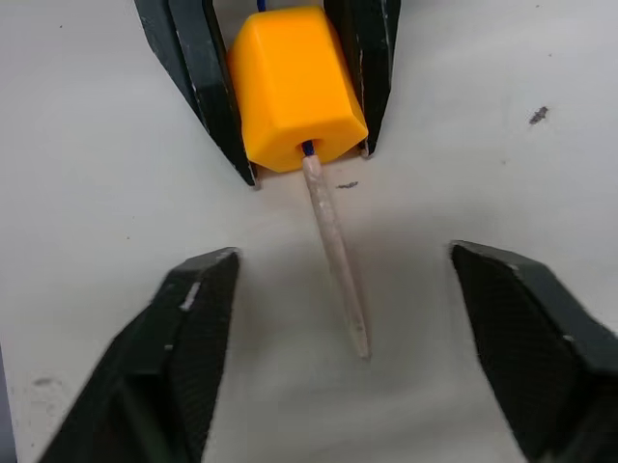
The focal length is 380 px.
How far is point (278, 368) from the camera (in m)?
0.096
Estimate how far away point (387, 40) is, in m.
0.089
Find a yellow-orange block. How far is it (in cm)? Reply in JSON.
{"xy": [293, 86], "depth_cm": 8.5}
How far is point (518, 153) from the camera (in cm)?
10.9
